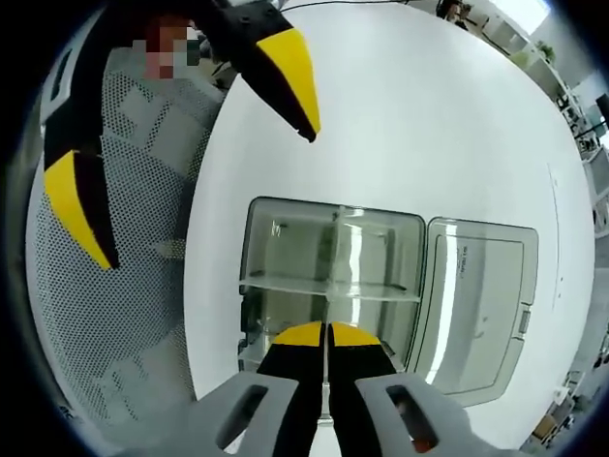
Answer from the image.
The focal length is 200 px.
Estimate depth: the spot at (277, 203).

13.0 cm

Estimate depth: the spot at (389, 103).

18.5 cm

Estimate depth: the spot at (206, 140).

20.2 cm

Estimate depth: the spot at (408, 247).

13.5 cm

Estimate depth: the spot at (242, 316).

12.4 cm

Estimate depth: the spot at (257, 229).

13.5 cm

